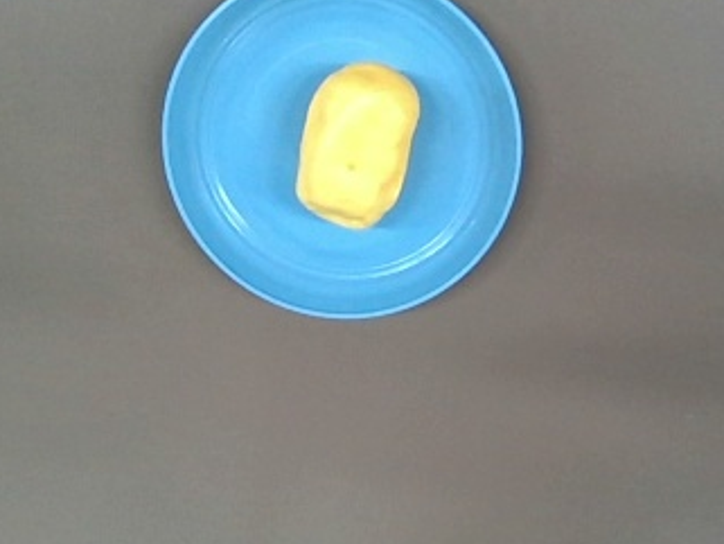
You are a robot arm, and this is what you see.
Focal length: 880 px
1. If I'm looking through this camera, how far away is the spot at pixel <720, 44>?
About 47.3 cm
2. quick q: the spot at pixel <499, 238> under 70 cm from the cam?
Yep
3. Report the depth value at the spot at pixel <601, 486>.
About 57.3 cm
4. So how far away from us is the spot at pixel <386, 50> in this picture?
About 48.6 cm
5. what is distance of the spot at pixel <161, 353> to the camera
About 56.4 cm
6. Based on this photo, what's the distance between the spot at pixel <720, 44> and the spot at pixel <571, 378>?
About 21.8 cm
